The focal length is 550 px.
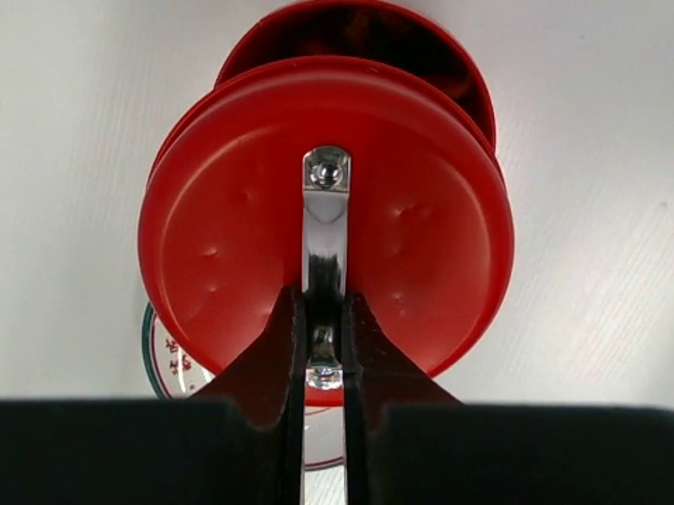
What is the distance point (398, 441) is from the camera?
0.04 m

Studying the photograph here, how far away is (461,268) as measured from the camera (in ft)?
0.49

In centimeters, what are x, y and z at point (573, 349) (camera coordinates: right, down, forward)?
(16.9, 7.0, 39.2)

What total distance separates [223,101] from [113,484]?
4.43 inches

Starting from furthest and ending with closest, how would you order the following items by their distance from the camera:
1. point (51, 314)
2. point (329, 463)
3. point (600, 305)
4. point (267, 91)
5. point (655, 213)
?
point (51, 314) > point (600, 305) > point (655, 213) > point (267, 91) > point (329, 463)

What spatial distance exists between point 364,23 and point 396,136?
0.07m

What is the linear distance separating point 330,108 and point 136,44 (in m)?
0.26

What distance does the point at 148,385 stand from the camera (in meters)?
0.44

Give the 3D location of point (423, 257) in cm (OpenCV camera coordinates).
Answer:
(2.3, 0.1, 14.6)

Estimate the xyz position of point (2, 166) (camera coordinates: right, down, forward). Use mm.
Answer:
(-232, -60, 375)

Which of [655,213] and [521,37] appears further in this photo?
[655,213]

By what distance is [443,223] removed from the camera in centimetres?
14.1

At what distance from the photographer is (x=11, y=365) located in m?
0.44

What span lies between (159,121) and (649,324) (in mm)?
361

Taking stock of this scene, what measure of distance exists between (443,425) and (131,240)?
38.6cm

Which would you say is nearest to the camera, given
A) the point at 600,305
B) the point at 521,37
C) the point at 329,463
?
the point at 329,463

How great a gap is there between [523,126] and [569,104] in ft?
0.10

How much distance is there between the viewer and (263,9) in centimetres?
32.1

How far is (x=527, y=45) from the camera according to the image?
31.6 centimetres

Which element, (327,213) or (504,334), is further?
(504,334)

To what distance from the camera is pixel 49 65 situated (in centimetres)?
34.5

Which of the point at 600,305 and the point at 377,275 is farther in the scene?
the point at 600,305

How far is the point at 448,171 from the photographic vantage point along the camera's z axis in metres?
0.13
